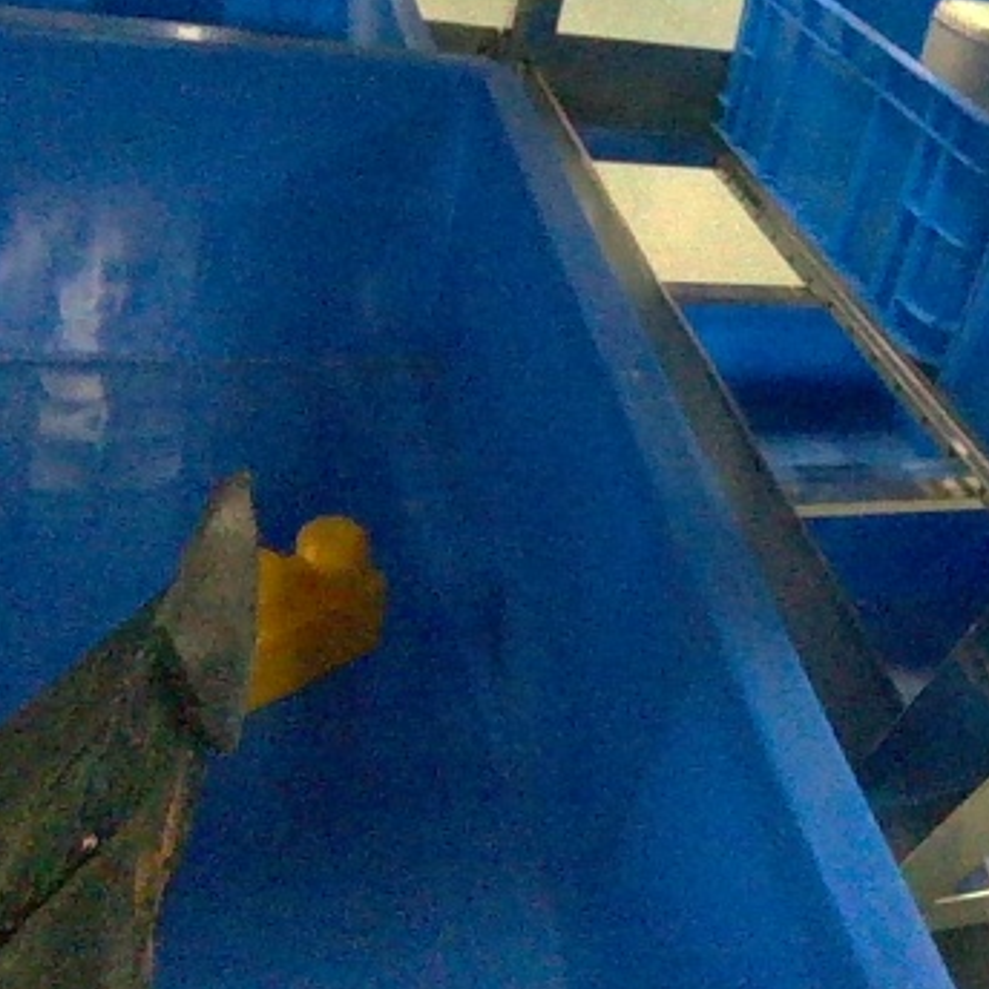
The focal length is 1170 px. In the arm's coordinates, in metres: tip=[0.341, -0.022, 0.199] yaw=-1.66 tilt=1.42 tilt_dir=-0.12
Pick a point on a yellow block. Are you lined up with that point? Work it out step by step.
Yellow block: pixel (311, 608)
Where the gripper would land if it went straight down: below the picture
Offset right in the picture ≈ -0.069 m
Offset up in the picture ≈ 0.204 m
Picture right, in the arm's axes = (cos(yaw), sin(yaw)) = (cos(-1.66), sin(-1.66)) = (-0.089, -0.996)
Picture up, in the arm's axes = (-sin(yaw), cos(yaw)) = (0.996, -0.089)
Move = offset right × picture right + offset up × picture up = -0.069 × (-0.089, -0.996) + 0.204 × (0.996, -0.089) = (0.209, 0.051) m
Goal = tip + move = (0.341, -0.022) + (0.209, 0.051) = (0.550, 0.029) m
Distance to move = √(0.209² + 0.051²) = 0.215 m
Lined up (within 0.02 m)? 0.215 ≥ 0.02, so no
